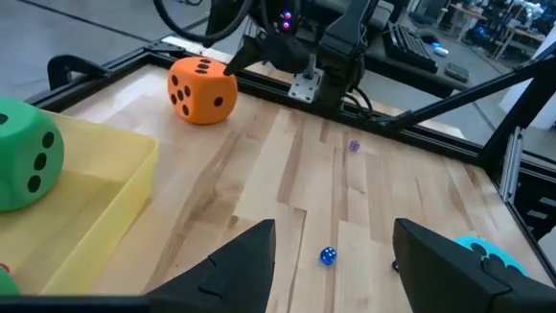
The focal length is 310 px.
- Which would be the incorrect pick if the instruction was 'take the one on the left in this view', the green die seen at column 31, row 137 or the large orange die seen at column 203, row 90?
= the large orange die
- To push the green die seen at column 31, row 137 away from the large orange die seen at column 203, row 90, which side of the green die seen at column 31, row 137 does my hand go on, right or left, from the camera's view?
= right
- If a loop walks image rows from top to bottom, which of the green die seen at column 31, row 137 or the large orange die seen at column 203, row 90 does it hit last?
= the green die
